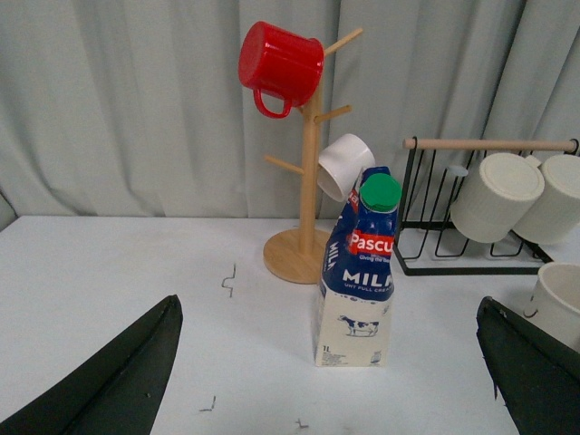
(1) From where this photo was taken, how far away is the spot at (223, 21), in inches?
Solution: 17.8 inches.
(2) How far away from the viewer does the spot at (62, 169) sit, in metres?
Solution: Estimated at 0.569 metres.
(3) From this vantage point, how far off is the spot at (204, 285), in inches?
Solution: Roughly 19.3 inches.
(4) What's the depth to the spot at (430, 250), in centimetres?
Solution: Around 56.0 centimetres.
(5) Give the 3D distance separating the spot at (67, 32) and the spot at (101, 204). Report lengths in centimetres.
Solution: It's about 26.8 centimetres.
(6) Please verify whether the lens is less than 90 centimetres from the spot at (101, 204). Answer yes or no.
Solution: yes
